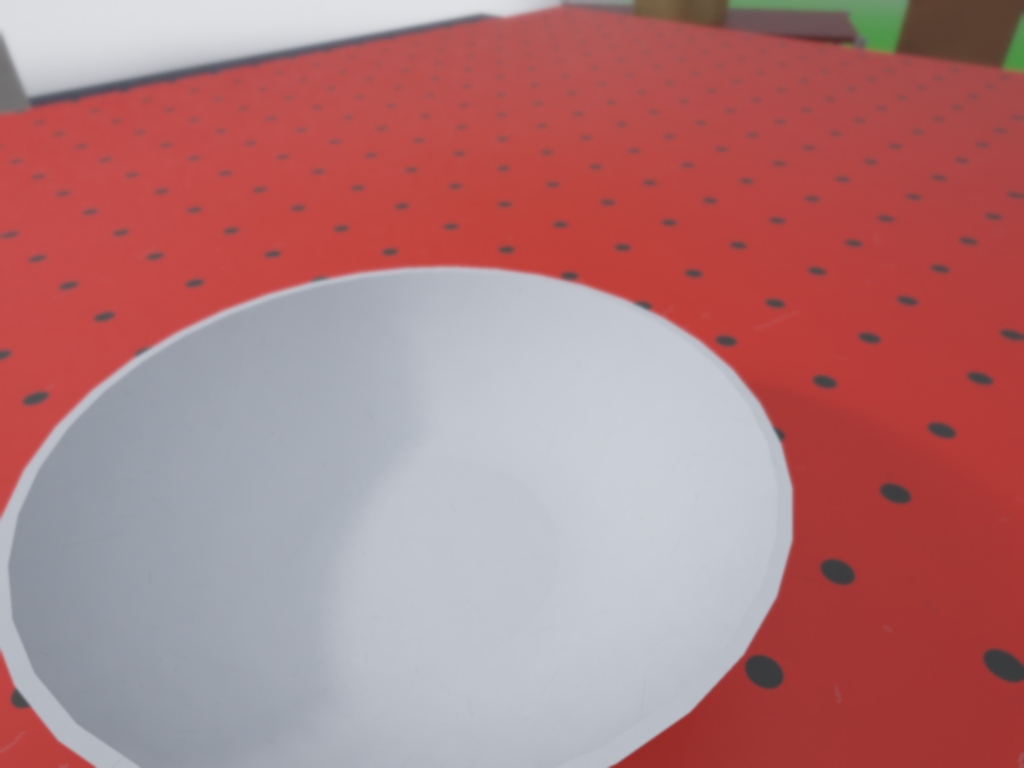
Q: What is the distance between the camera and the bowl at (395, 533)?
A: 0.198 meters
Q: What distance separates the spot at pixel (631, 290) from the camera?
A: 0.315 meters
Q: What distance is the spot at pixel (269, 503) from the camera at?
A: 0.205 meters
